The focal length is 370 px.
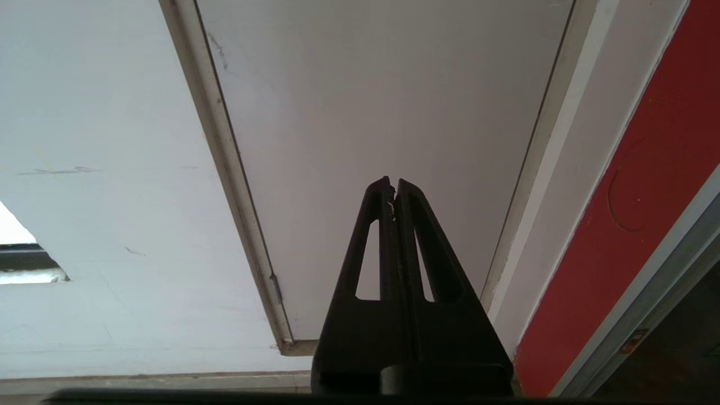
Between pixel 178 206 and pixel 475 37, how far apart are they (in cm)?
55.6

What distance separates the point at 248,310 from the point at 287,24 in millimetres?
640

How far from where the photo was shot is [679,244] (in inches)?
18.57

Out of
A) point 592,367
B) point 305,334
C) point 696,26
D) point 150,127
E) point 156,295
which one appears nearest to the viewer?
point 696,26

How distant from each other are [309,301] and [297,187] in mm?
351

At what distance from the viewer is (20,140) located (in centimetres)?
56.1

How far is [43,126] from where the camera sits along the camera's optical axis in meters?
0.544

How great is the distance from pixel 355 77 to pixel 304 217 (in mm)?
293

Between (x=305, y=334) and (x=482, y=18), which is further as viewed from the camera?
(x=305, y=334)

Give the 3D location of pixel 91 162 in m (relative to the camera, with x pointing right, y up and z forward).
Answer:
(-0.437, 0.069, 0.586)

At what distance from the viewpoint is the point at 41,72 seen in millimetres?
494

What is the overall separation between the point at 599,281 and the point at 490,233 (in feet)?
0.673

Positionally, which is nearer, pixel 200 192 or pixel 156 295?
pixel 200 192

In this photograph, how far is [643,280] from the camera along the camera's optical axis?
1.721 feet

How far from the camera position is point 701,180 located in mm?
436

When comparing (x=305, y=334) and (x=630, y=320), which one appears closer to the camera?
(x=630, y=320)

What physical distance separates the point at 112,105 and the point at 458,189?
0.573 meters

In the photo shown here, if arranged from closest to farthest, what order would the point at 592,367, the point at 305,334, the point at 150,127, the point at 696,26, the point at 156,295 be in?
the point at 696,26
the point at 150,127
the point at 592,367
the point at 156,295
the point at 305,334

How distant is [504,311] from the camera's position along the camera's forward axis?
0.872m

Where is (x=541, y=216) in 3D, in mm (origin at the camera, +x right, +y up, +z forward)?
(334, -22, 674)

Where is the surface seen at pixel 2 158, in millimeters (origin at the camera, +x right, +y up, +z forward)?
(-578, 74, 583)

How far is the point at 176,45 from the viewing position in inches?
18.77

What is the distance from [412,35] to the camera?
1.642ft
